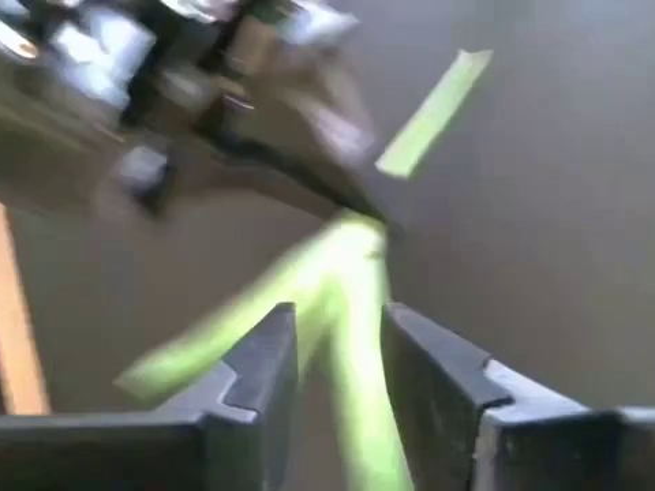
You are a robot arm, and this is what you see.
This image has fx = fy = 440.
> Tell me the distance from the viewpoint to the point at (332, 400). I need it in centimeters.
29.6 cm.
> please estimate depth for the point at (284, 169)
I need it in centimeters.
15.5 cm.
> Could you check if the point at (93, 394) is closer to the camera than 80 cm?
Yes.
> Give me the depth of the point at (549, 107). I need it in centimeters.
28.5 cm.
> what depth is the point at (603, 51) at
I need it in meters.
0.281 m.
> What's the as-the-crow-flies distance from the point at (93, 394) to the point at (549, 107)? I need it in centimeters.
39.4 cm.
